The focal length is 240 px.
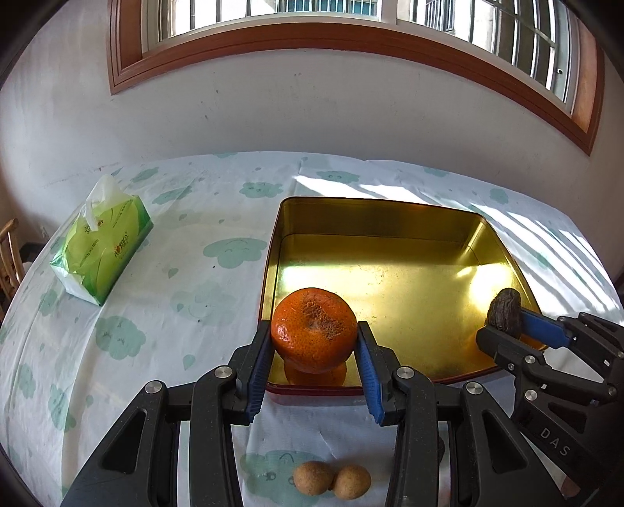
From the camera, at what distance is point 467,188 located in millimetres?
380

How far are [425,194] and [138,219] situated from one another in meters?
0.417

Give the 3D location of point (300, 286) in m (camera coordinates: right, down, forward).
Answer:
(-0.012, 0.021, 0.216)

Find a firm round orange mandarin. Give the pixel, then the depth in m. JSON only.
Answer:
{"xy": [314, 329], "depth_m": 0.099}

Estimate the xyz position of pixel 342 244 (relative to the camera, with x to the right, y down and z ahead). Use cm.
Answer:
(3.0, -2.0, 25.4)

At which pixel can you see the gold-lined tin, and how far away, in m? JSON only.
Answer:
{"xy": [389, 218], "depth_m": 0.246}

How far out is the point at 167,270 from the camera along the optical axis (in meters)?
0.222

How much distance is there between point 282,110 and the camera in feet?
1.540

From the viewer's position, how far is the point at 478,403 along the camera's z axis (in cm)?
5.4

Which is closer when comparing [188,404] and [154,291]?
[188,404]

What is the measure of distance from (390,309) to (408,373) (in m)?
0.133

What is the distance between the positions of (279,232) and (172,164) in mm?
370

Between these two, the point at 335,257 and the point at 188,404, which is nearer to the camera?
the point at 188,404

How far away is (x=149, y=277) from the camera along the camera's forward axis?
214 mm

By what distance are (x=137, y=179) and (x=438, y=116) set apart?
681 mm

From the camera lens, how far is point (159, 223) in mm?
277

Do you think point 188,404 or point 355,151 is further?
point 355,151

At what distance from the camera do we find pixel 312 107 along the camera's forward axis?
0.459 meters

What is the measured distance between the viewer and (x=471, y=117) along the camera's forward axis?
1.338 ft
